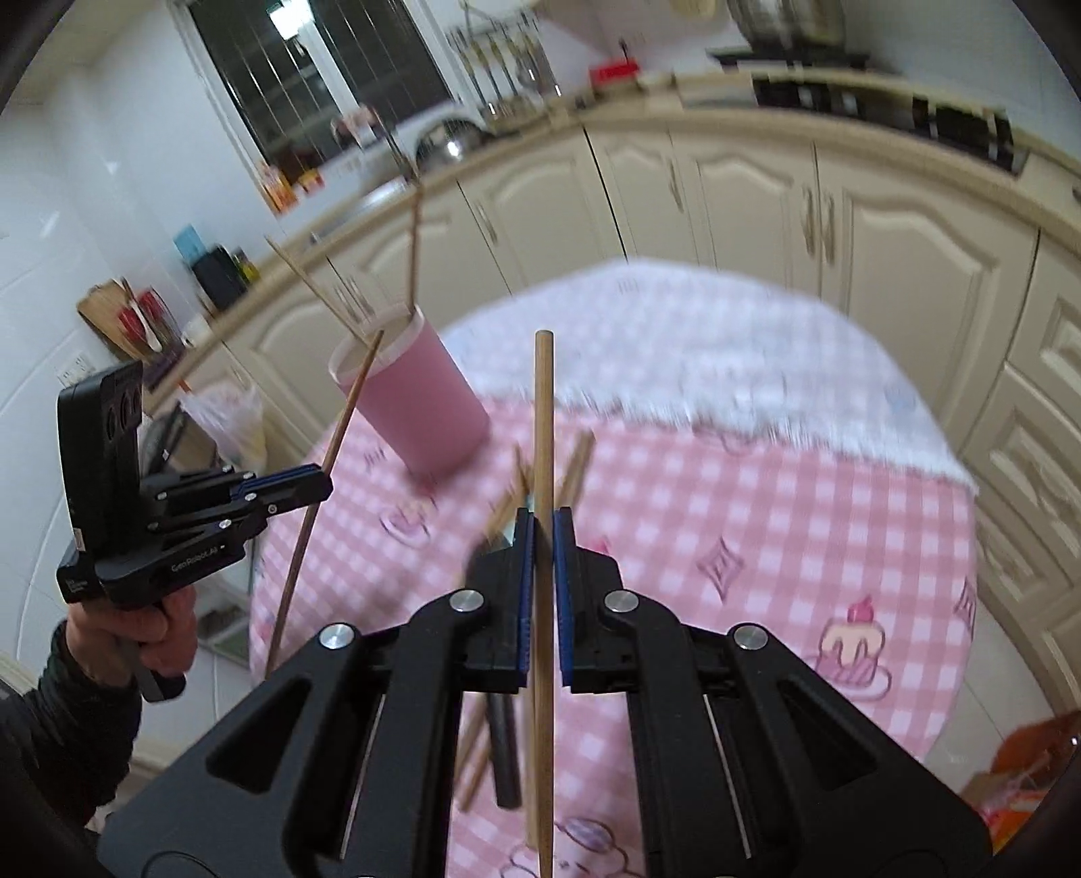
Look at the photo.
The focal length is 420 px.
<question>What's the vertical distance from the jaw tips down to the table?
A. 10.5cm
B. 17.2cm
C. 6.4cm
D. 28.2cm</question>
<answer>A. 10.5cm</answer>
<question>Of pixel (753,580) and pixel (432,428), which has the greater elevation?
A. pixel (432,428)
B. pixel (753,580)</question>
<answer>A. pixel (432,428)</answer>
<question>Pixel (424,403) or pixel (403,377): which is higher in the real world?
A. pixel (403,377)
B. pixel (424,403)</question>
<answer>A. pixel (403,377)</answer>
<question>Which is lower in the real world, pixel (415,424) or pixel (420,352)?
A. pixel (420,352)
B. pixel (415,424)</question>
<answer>B. pixel (415,424)</answer>
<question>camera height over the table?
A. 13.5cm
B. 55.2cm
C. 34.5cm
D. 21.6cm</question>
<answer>D. 21.6cm</answer>
